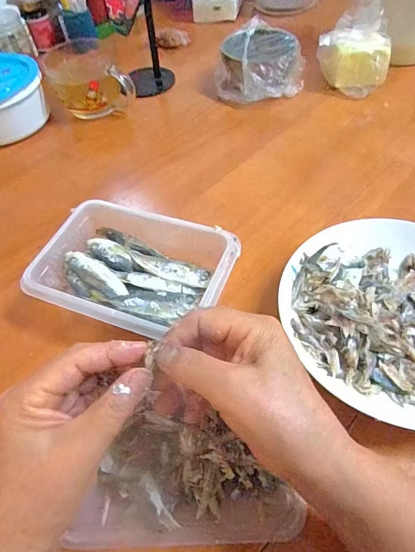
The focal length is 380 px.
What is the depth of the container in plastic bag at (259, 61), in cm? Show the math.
Endpoints: (216, 66), (304, 65)
True size ≈ 13.9 cm
Size in the image = √((304 − 216)² + (66 − 65)²) = 88 px
Depth = focal length × true size ÷ size in the image = 380 × 13.9 ÷ 88 = 60.0 cm
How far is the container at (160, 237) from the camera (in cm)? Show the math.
Endpoints: (51, 238), (220, 297)
True size ≈ 17.8 cm
Size in the image = √((220 − 51)² + (297 − 238)²) = 179 px
Depth = focal length × true size ÷ size in the image = 380 × 17.8 ÷ 179 = 37.8 cm
